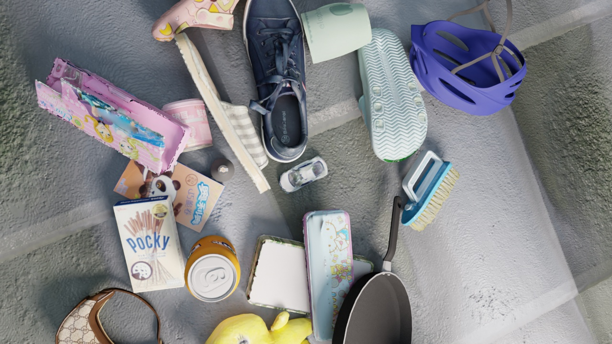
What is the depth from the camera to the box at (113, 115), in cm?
64.0
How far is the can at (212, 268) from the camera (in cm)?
67.1
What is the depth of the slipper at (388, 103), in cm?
76.5
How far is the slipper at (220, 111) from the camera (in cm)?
68.4
